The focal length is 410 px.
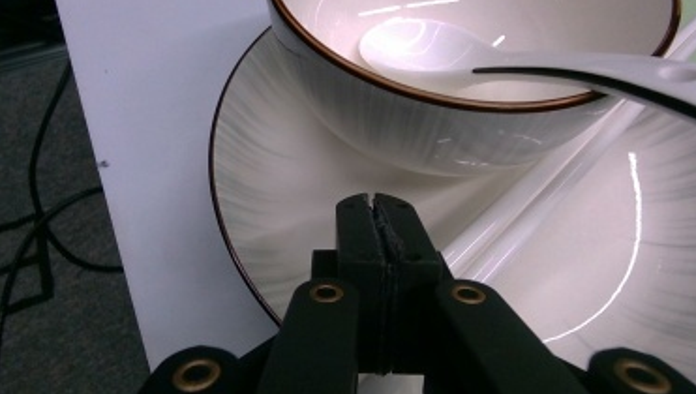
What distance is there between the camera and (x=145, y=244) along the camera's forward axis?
0.486ft

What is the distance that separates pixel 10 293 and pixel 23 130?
0.419 m

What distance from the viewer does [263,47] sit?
0.154m

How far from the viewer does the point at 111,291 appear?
2.607 ft

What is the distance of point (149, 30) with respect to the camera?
0.201 meters

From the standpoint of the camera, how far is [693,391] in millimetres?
54

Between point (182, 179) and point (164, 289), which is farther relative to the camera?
point (182, 179)

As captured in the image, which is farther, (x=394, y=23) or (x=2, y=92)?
(x=2, y=92)

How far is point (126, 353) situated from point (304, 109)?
2.544ft

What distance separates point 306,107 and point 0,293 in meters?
0.946

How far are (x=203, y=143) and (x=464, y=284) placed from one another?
133mm

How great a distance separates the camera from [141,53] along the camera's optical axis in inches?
7.60

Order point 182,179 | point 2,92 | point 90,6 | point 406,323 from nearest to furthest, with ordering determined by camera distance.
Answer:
point 406,323, point 182,179, point 90,6, point 2,92

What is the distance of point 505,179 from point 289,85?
0.093 m

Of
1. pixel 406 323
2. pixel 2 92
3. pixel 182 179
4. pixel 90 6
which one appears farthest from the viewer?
pixel 2 92

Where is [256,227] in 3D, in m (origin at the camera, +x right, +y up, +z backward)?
(-0.029, -0.010, -0.129)

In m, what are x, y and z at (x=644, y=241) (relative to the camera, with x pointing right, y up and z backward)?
(0.106, -0.016, -0.148)

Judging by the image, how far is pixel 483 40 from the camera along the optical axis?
16.3cm

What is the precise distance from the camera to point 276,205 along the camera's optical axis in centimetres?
14.2

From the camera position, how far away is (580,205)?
0.518ft

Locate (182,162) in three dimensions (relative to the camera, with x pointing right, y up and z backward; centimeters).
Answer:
(-6.8, 1.4, -16.6)

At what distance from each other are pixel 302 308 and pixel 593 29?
5.16 inches

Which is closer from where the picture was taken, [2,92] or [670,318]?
[670,318]
